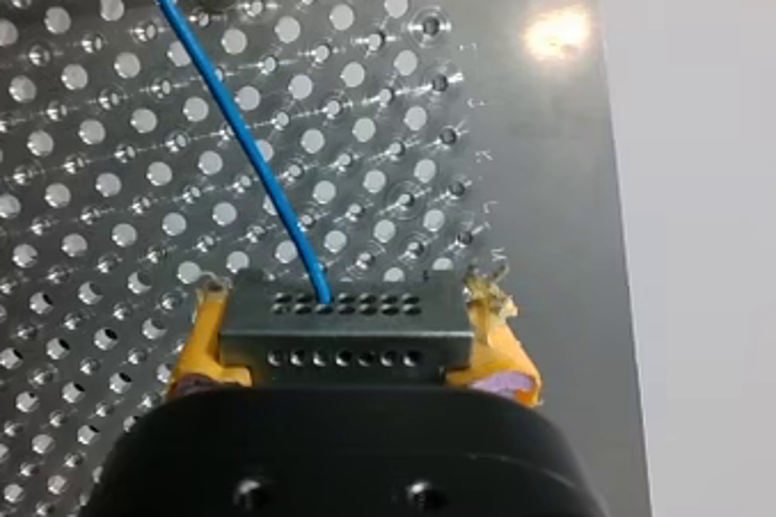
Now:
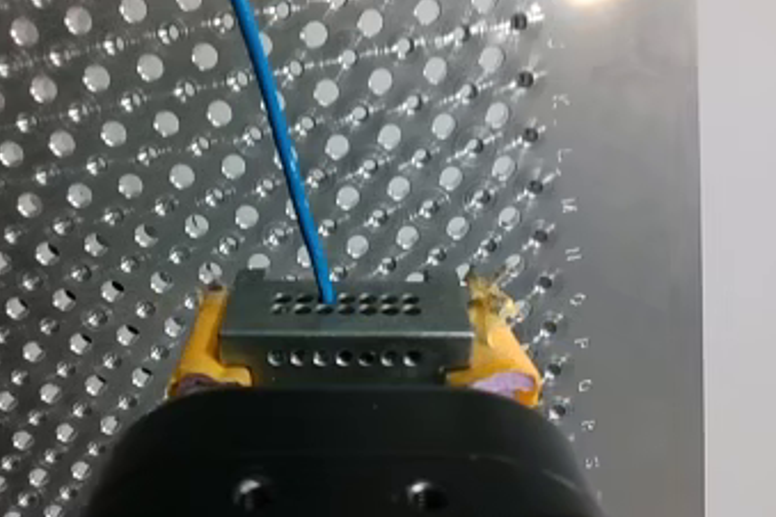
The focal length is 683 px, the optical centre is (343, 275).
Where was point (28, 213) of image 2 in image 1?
[15, 272]
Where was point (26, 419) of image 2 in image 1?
[15, 465]
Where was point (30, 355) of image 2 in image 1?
[23, 406]
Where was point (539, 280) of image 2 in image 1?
hidden
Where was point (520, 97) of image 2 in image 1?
[453, 152]
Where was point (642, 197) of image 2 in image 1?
[571, 237]
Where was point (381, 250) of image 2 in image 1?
hidden
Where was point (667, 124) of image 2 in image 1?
[587, 171]
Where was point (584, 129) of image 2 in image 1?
[513, 178]
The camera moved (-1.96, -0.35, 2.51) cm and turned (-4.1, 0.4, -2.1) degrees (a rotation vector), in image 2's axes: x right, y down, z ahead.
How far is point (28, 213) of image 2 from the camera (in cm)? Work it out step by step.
Same point in image 1: (15, 272)
Lens distortion: small
With the camera's turn undone = (15, 272) rotated by (4.1, -0.4, 2.1) degrees = (9, 211)
Parallax in x = 9 - 28 = -19 px
Pixels from centre = 9 - 343 = -334 px
Depth = (focal length * move right - pixels from centre * move ahead) / parallax = (683 * (-1.96) - (-334) * 2.51) / (-19) = (-1338.68 - (-838.34)) / (-19) = -500.34 / (-19) = 26.3 cm
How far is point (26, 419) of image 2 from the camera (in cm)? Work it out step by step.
Same point in image 1: (15, 465)
Lens distortion: small
With the camera's turn undone = (15, 465) rotated by (4.1, -0.4, 2.1) degrees = (9, 402)
Parallax in x = 9 - 26 = -17 px
Pixels from centre = 9 - 343 = -334 px
Depth = (focal length * move right - pixels from centre * move ahead) / parallax = (683 * (-1.96) - (-334) * 2.51) / (-17) = (-1338.68 - (-838.34)) / (-17) = -500.34 / (-17) = 29.4 cm
